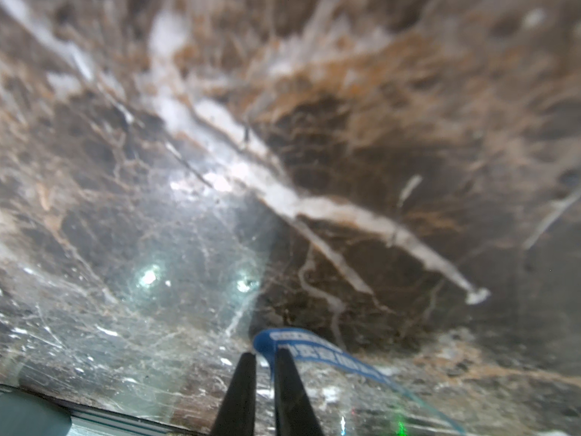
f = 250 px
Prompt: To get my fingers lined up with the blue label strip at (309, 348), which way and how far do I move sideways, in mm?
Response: right by 15 millimeters

